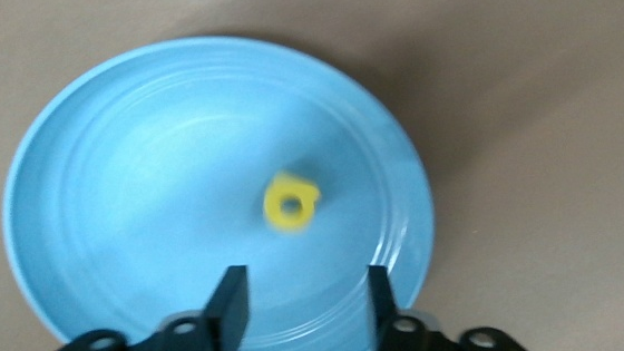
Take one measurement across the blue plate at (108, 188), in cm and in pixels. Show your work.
Real size: about 19.1 cm
Opposite edges: (17, 150), (428, 265)
Size in pixels = sqrt((428 - 17)^2 + (265 - 150)^2) = 427 px
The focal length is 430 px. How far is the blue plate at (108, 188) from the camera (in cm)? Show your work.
Distance = focal length * real size / size in pixels = 430 * 19.1 / 427 = 19.2 cm
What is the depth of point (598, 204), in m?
0.242
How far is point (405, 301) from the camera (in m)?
0.224
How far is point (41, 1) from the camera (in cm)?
19.0
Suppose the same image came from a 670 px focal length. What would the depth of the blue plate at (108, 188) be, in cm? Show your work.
Distance = focal length * real size / size in pixels = 670 * 19.1 / 427 = 30.0 cm
